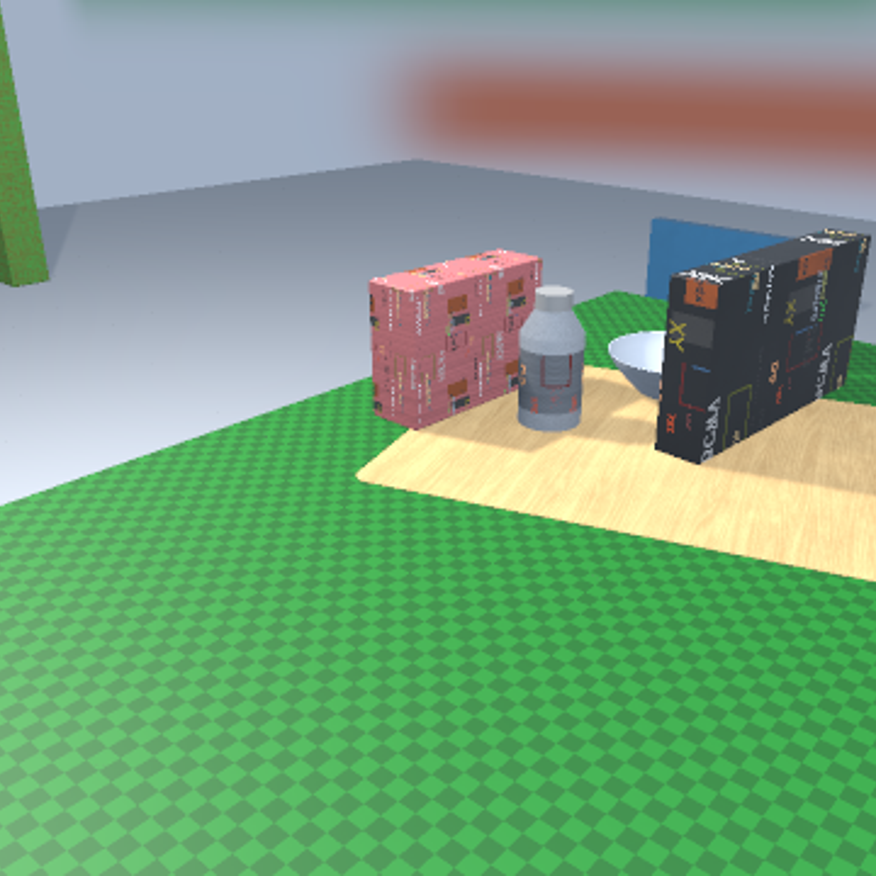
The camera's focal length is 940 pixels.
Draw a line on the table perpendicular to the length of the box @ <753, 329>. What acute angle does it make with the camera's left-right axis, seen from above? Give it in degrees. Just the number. 47
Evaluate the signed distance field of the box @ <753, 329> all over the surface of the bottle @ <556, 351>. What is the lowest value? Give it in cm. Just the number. 7.2
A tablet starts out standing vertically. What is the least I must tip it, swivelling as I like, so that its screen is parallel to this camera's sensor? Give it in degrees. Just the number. 24
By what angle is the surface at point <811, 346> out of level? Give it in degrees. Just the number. 90
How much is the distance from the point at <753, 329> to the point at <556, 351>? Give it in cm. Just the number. 14.9
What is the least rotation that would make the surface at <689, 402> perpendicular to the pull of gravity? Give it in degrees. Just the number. 90
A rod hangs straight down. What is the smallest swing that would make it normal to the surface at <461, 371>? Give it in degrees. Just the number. 90
